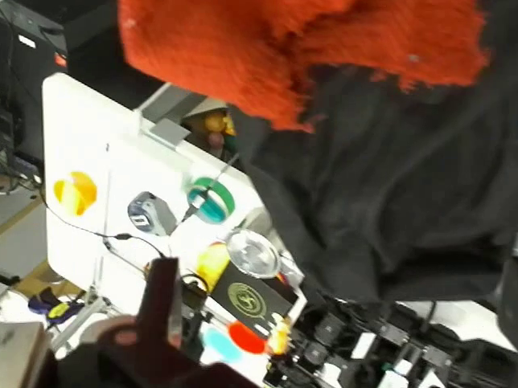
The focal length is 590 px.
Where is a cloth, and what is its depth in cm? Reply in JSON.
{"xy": [255, 2], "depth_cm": 25.2}
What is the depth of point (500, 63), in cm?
26.0
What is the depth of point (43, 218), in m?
2.19
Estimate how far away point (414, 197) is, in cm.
33.8
